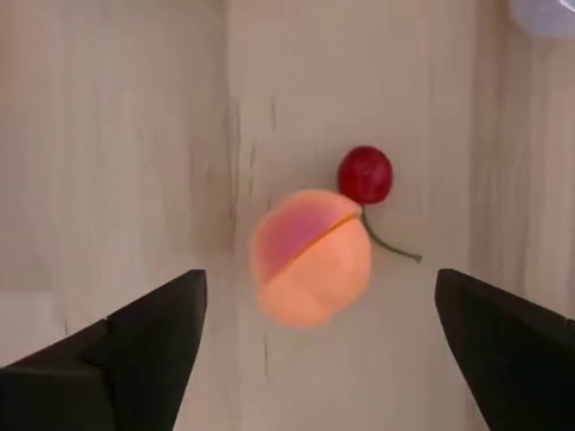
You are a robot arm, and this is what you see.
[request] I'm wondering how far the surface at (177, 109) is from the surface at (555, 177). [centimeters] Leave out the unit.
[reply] 18.3
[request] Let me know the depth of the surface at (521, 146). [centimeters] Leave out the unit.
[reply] 18.1
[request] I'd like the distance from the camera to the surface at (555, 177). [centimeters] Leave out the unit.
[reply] 18.1
